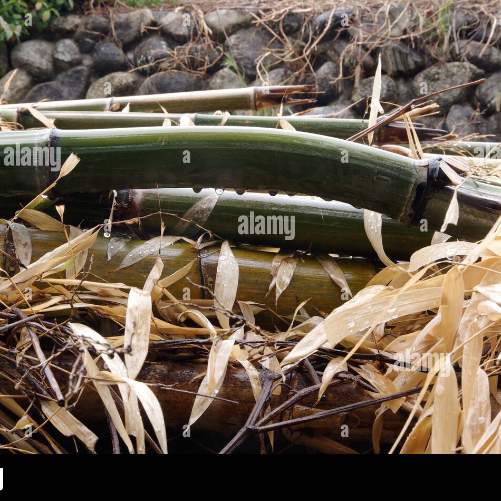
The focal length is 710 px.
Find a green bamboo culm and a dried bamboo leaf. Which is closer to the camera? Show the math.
Green bamboo culm: at (158, 120), depth ≈ 129.1 cm
Dried bamboo leaf: at (445, 411), depth ≈ 72.5 cm
Depths: 72.5 < 129.1
Closer: dried bamboo leaf
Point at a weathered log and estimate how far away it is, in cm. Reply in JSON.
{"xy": [245, 397], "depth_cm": 82.9}
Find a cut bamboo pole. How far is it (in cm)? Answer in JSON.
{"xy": [176, 101], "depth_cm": 144.7}
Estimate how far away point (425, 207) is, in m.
0.906
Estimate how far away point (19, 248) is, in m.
0.941
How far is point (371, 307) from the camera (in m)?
0.792
